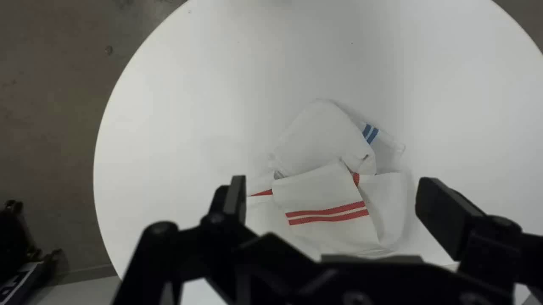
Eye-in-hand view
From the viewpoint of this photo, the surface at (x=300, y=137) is 59.0 centimetres away.
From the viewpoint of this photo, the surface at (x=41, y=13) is 144.5 centimetres away.
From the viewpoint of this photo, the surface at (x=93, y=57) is 148.2 centimetres away.
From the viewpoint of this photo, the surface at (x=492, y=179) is 59.6 centimetres away.
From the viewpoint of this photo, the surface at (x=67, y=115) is 156.2 centimetres away.
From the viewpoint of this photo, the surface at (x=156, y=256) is 9.5 centimetres away.
